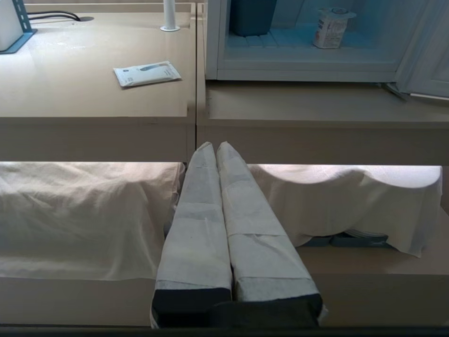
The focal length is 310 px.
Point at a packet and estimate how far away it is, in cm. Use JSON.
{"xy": [156, 73], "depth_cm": 62.9}
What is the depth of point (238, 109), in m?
0.534
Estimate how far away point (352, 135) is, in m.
0.533
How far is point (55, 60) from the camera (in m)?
0.707
